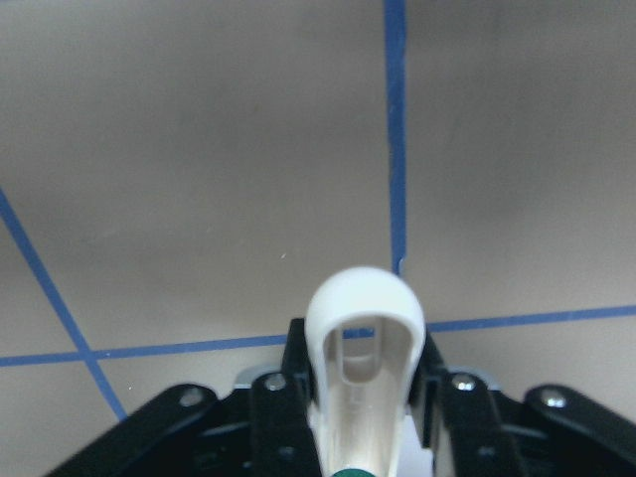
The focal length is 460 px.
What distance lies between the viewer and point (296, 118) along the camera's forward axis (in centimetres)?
24.7

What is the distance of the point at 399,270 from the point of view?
296mm

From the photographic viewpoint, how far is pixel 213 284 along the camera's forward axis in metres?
0.30

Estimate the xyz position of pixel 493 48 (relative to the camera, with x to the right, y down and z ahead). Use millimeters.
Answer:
(84, -93, 227)

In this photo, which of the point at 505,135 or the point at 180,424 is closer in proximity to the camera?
the point at 180,424

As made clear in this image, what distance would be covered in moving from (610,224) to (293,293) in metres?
0.20

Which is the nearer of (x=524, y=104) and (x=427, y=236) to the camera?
(x=524, y=104)

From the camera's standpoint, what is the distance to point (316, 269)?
297mm

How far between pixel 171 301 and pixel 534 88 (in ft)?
0.84

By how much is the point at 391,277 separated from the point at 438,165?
143 millimetres

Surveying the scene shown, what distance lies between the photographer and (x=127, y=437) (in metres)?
0.09

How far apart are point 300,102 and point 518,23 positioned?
0.11 m

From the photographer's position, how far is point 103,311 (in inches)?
12.53

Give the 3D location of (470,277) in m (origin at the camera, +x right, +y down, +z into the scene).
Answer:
(0.096, 0.026, 0.299)

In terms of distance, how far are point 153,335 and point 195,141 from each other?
15.3 centimetres

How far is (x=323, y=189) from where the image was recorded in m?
0.27

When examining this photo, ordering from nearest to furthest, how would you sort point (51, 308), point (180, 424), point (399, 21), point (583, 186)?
1. point (180, 424)
2. point (399, 21)
3. point (583, 186)
4. point (51, 308)

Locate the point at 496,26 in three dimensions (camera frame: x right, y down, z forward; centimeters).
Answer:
(8.4, -10.2, 22.2)

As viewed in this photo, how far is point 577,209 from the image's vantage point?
273mm

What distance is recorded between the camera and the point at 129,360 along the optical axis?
0.34 m

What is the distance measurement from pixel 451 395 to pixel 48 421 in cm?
38.7

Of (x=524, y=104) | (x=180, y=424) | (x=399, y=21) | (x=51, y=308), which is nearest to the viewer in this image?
(x=180, y=424)

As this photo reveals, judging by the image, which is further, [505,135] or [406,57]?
[505,135]
